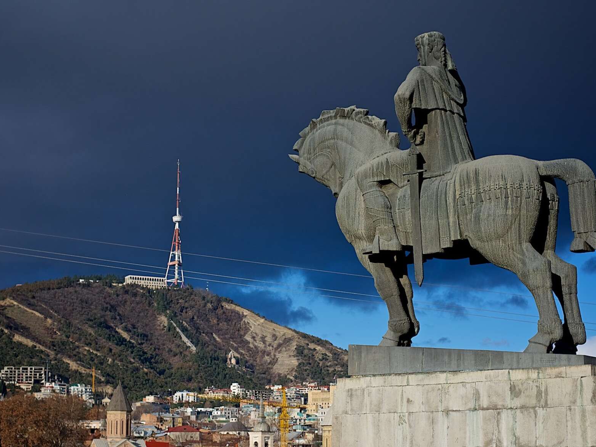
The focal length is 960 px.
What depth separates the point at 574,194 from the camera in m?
12.4

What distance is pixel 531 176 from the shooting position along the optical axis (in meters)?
12.3

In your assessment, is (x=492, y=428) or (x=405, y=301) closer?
(x=492, y=428)

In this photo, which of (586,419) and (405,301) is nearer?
(586,419)

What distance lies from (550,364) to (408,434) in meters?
2.08

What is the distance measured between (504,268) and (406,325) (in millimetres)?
1873

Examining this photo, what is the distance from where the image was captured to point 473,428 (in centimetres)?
1205

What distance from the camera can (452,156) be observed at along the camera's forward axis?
1331 centimetres

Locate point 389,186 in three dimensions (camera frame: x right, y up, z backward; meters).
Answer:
(1.30, 0.52, -13.73)

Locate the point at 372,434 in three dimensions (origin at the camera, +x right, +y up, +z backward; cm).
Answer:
(100, -281, -1287)

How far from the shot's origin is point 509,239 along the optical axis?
40.1 feet

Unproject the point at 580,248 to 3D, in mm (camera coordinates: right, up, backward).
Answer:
(3610, -317, -12345)

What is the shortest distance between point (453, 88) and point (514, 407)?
457 centimetres

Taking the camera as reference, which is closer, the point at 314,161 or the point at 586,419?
the point at 586,419

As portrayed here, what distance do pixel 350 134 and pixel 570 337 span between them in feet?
14.8

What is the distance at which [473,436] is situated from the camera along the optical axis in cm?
1203

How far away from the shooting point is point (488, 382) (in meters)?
12.1

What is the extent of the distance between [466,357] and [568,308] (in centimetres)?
144

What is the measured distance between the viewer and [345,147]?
48.3 ft

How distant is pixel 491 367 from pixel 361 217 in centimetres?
289

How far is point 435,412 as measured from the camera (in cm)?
1241
